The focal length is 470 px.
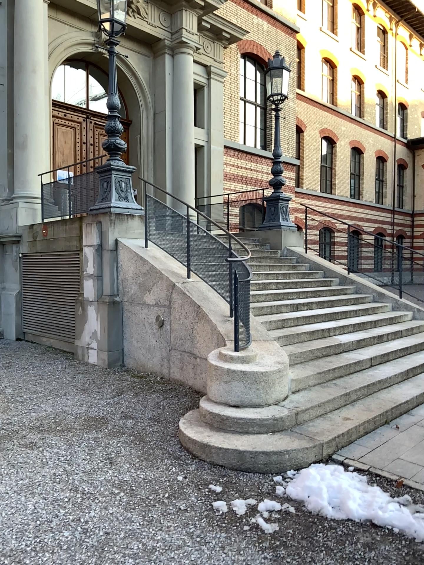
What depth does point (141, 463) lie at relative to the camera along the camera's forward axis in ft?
12.0

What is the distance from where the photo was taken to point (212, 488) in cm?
332

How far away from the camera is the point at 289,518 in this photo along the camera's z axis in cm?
297

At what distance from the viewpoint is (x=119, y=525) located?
2830 millimetres

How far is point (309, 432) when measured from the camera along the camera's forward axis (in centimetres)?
400

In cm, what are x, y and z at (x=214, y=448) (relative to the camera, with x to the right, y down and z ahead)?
(2, 136, 370)

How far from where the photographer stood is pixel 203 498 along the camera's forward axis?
10.4 feet

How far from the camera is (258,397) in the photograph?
4.23 m

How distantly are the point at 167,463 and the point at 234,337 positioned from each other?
1.43m

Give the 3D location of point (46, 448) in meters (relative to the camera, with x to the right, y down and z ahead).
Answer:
(-1.36, 1.42, 3.85)

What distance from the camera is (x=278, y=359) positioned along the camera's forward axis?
14.7 ft

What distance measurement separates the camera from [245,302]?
475 cm

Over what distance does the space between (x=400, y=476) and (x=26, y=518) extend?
2634 millimetres

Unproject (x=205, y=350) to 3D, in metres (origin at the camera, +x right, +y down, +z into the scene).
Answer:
(-0.06, 0.77, 4.80)
